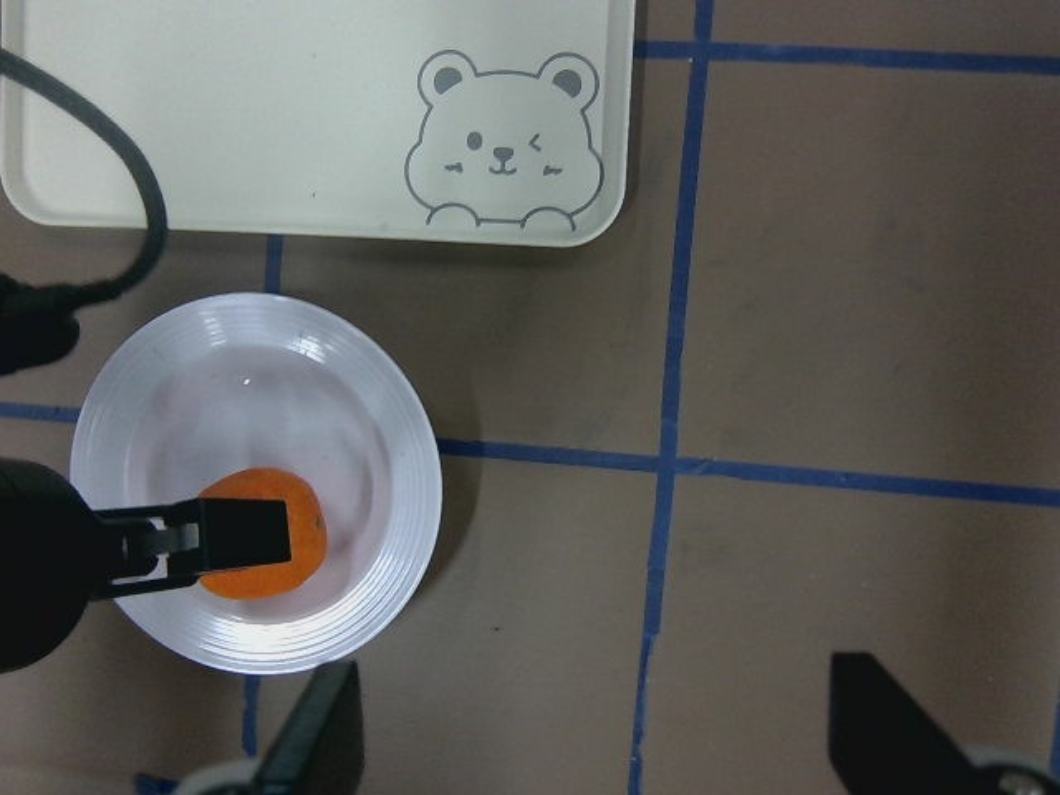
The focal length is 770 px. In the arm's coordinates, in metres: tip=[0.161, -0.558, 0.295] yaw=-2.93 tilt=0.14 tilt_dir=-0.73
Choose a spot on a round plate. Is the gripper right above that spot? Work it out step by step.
Round plate: at (237, 381)
Where the gripper would land: (598, 494)
Offset right in the picture ~ -0.213 m
Offset up in the picture ~ 0.071 m
Picture right, in the arm's axes = (cos(yaw), sin(yaw)) = (cos(-2.93), sin(-2.93)) = (-0.978, -0.210)
Picture up, in the arm's axes = (-sin(yaw), cos(yaw)) = (0.210, -0.978)
Move = offset right * picture right + offset up * picture up = -0.213 * (-0.978, -0.210) + 0.071 * (0.210, -0.978) = (0.223, -0.025) m
Goal = tip + move = (0.161, -0.558) + (0.223, -0.025) = (0.384, -0.583) m
Length of the move = sqrt(0.223**2 + (-0.025)**2) = 0.224 m
Lined up (within 0.02 m)? 0.224 >= 0.02, so no
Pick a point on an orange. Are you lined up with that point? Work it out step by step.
Orange: at (252, 484)
Where the gripper would land: (598, 494)
Offset right in the picture ~ -0.188 m
Offset up in the picture ~ 0.013 m
Picture right, in the arm's axes = (cos(yaw), sin(yaw)) = (cos(-2.93), sin(-2.93)) = (-0.978, -0.210)
Picture up, in the arm's axes = (-sin(yaw), cos(yaw)) = (0.210, -0.978)
Move = offset right * picture right + offset up * picture up = -0.188 * (-0.978, -0.210) + 0.013 * (0.210, -0.978) = (0.187, 0.027) m
Goal = tip + move = (0.161, -0.558) + (0.187, 0.027) = (0.348, -0.531) m
Length of the move = sqrt(0.187**2 + 0.027**2) = 0.189 m
Lined up (within 0.02 m)? 0.189 >= 0.02, so no
